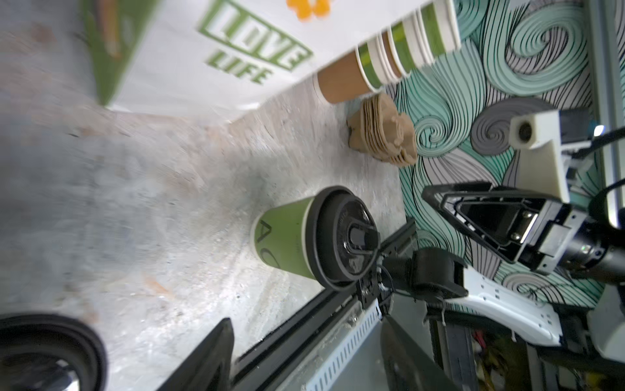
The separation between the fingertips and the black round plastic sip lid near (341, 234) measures 0.09 meters.
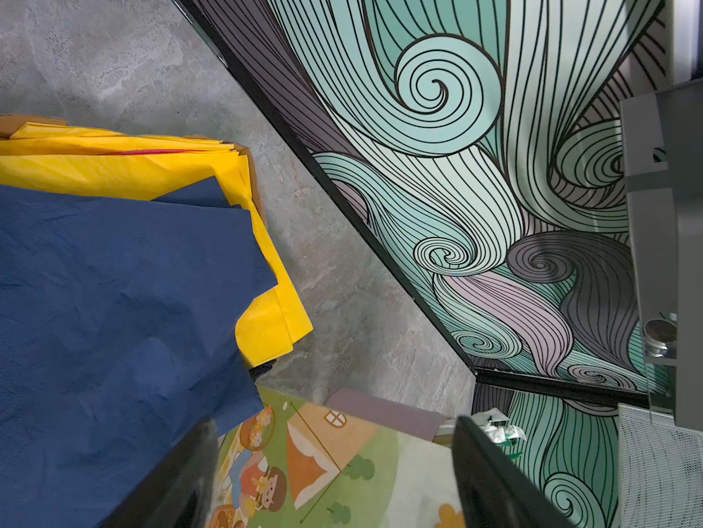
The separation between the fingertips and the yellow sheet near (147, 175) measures 0.27 meters.
